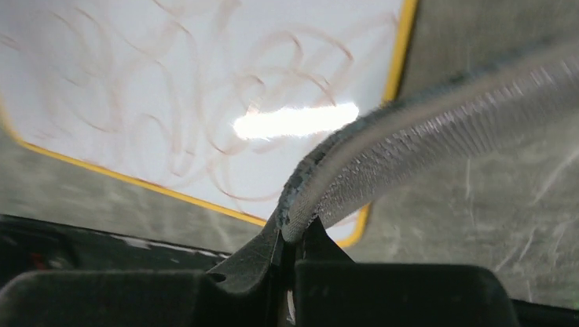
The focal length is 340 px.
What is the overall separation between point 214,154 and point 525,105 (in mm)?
193

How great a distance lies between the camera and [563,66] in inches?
5.45

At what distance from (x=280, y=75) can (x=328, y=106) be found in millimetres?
34

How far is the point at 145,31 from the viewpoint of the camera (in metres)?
0.225

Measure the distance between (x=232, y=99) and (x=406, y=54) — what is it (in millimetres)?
111

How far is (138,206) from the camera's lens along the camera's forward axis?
332 mm

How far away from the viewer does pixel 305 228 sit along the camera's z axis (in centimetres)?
11.0

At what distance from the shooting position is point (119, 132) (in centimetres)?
28.3

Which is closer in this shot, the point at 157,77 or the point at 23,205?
the point at 157,77

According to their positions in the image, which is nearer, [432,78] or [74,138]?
[432,78]

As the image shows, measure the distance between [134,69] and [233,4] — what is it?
0.095 metres

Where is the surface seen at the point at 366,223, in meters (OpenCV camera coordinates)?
(0.054, 0.042, 0.234)

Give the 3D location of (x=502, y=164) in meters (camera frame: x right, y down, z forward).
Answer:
(0.117, 0.000, 0.179)

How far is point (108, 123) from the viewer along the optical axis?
28.3 centimetres

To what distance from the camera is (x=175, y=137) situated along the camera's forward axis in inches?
10.25

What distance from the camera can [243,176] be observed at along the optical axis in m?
0.252

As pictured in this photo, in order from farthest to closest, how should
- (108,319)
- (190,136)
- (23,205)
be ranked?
1. (23,205)
2. (190,136)
3. (108,319)
